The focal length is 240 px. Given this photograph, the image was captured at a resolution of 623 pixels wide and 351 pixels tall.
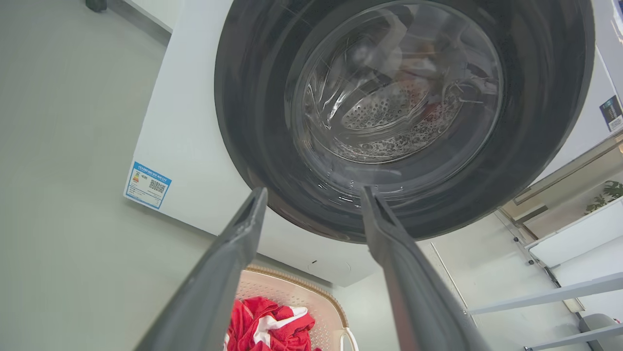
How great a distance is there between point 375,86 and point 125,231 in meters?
0.549

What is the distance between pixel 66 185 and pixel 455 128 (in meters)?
0.727

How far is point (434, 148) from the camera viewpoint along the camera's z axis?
411mm

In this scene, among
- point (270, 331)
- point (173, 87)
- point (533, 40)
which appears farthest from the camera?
point (270, 331)

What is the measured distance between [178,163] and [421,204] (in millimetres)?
449

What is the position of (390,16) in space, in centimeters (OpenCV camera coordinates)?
(9.1, -19.8, 27.5)

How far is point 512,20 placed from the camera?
23.9cm

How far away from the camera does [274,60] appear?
30.3 cm

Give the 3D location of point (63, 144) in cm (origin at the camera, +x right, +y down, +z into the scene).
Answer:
(-53.7, -8.8, 48.4)

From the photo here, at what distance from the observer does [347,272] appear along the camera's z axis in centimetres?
65.0

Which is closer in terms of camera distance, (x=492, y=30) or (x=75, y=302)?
(x=492, y=30)

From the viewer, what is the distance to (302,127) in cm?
38.8

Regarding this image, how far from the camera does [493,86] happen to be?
0.306m

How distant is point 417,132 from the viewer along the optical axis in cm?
40.3

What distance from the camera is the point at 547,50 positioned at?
0.820 feet

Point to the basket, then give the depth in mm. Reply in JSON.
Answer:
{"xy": [302, 295], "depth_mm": 514}

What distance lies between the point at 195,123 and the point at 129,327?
365 mm

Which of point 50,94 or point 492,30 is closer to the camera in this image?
point 492,30
